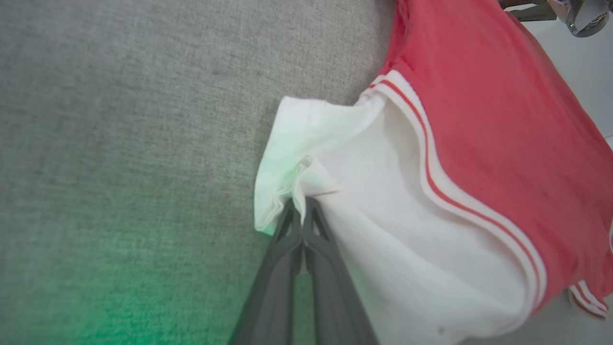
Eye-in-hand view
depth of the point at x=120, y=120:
7.4 cm.
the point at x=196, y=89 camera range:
8.4 cm.
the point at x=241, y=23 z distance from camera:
9.5 cm.
